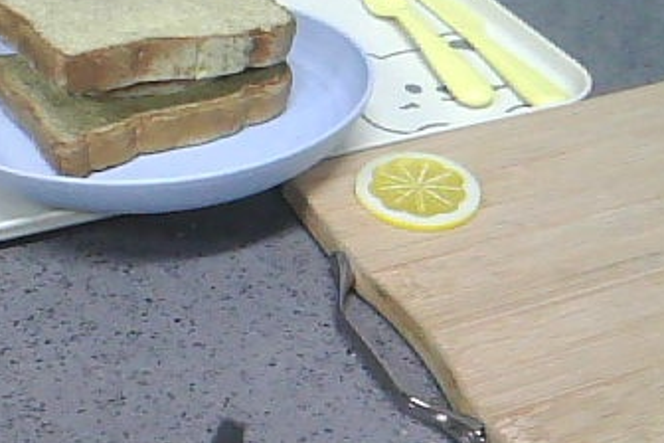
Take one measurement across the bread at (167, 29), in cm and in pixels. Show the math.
Physical span ≈ 13.8 cm
Edge pixels: (4, 40), (292, 21)
Apparent span = √((292 − 4)² + (40 − 21)²) = 289 px
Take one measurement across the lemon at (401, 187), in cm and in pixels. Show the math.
Physical span ≈ 5.7 cm
Edge pixels: (355, 178), (479, 203)
Apparent span = √((479 − 355)² + (203 − 178)²) = 126 px
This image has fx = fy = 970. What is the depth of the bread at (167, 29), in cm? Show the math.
Distance from the camera = focal length × physical span ÷ apparent span = 970 × 13.8 ÷ 289 = 46.3 cm
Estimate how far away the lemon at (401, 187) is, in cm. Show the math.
Distance from the camera = focal length × physical span ÷ apparent span = 970 × 5.7 ÷ 126 = 43.9 cm
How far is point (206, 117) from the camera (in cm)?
46.3
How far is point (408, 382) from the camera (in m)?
0.381
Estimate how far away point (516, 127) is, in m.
0.492
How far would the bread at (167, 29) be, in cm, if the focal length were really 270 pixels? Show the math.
Distance from the camera = focal length × physical span ÷ apparent span = 270 × 13.8 ÷ 289 = 12.9 cm
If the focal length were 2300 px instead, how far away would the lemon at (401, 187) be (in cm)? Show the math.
Distance from the camera = focal length × physical span ÷ apparent span = 2300 × 5.7 ÷ 126 = 104.0 cm
